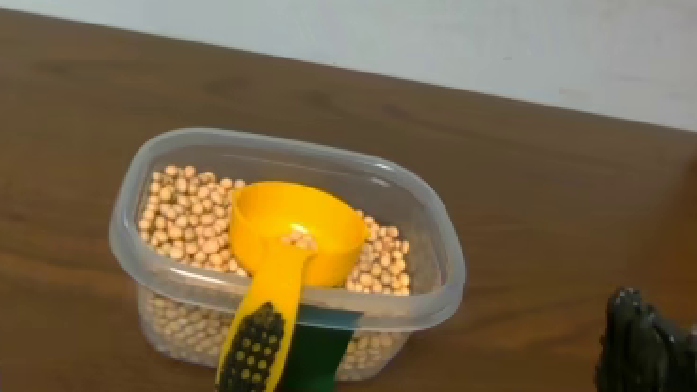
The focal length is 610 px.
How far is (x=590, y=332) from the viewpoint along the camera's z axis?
0.393 metres

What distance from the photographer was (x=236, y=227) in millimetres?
276

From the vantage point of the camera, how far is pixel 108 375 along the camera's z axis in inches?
10.71

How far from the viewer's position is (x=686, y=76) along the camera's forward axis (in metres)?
0.704

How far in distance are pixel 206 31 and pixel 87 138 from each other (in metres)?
0.220

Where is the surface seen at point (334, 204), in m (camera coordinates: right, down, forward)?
(-0.008, 0.004, 0.313)

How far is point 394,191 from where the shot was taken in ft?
1.112

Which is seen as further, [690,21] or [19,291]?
[690,21]

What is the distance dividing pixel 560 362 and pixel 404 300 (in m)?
0.151

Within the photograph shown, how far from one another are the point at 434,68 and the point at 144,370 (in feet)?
1.530

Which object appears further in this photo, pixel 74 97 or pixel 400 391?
pixel 74 97

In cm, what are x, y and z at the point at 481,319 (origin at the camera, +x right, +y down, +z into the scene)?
(7.6, 7.2, 37.6)

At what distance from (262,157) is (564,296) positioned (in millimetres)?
222

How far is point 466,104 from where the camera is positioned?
0.637 metres

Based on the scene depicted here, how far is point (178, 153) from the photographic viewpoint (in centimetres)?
30.7

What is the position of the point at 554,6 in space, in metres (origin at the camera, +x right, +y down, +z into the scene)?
(0.207, -0.193, 0.631)

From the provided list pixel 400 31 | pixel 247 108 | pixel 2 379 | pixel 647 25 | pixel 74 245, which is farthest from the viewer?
pixel 647 25

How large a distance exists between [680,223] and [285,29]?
15.46 inches

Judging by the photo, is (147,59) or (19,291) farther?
(147,59)

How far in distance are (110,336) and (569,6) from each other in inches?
21.61

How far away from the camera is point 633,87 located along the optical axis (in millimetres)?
701

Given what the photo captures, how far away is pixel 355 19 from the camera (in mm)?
604

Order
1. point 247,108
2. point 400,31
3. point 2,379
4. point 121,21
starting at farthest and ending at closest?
point 400,31 > point 121,21 > point 247,108 > point 2,379
